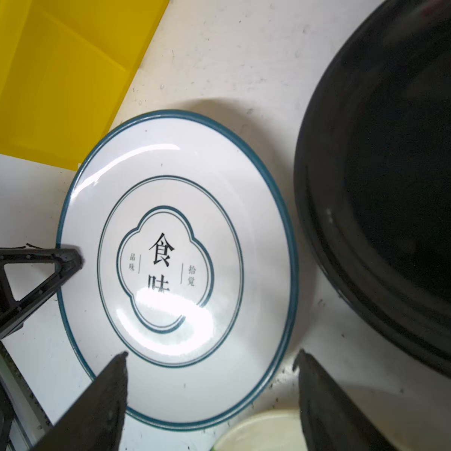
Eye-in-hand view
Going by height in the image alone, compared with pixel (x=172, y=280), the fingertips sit lower.
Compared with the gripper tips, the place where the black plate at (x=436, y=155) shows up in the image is higher.
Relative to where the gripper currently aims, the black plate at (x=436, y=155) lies 90 mm right and 65 mm up.
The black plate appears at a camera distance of 102 mm.
